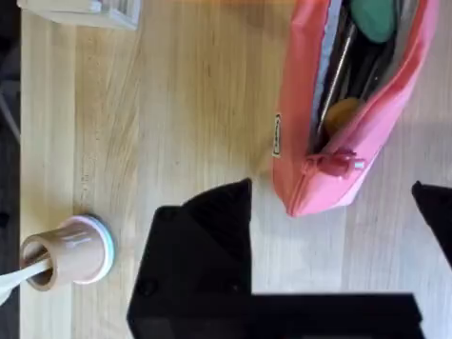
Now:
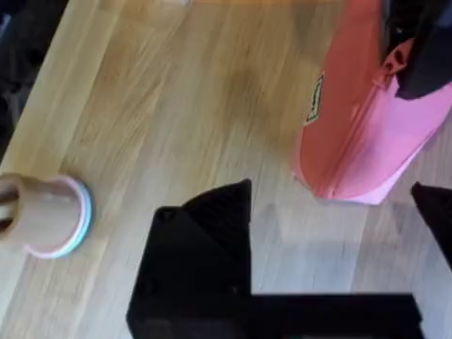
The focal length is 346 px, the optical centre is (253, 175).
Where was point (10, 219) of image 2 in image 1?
[50, 269]
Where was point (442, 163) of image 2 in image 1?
[402, 156]
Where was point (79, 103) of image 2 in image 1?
[69, 143]
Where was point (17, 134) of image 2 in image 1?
[25, 180]
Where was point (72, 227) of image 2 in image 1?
[101, 256]
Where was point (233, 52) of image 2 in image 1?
[195, 72]
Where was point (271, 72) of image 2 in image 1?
[235, 88]
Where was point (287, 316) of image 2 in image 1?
on the gripper
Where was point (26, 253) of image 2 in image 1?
[70, 281]
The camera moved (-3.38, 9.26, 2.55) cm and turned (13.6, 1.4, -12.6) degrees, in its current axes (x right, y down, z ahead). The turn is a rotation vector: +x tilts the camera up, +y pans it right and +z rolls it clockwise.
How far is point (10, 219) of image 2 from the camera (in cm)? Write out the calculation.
In image 1: (50, 269)
Lens distortion: small
With the camera's turn undone = (50, 269) rotated by (-13.6, -1.4, 12.6) degrees = (-6, 312)
Parallax in y = 312 - 219 = 93 px
Pixels from centre = 312 - 175 = 137 px
Depth = (focal length * move down - pixels from centre * move ahead) / parallax = (346 * 9.26 - 137 * 2.55) / 93 = (3203.96 - 349.35) / 93 = 2854.61 / 93 = 30.7 cm
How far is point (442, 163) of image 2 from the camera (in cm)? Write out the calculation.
In image 1: (402, 156)
Lens distortion: small
With the camera's turn undone = (402, 156) rotated by (-13.6, -1.4, 12.6) degrees = (387, 271)
Parallax in y = 271 - 163 = 108 px
Pixels from centre = 271 - 175 = 96 px
Depth = (focal length * move down - pixels from centre * move ahead) / parallax = (346 * 9.26 - 96 * 2.55) / 108 = (3203.96 - 244.8) / 108 = 2959.16 / 108 = 27.4 cm
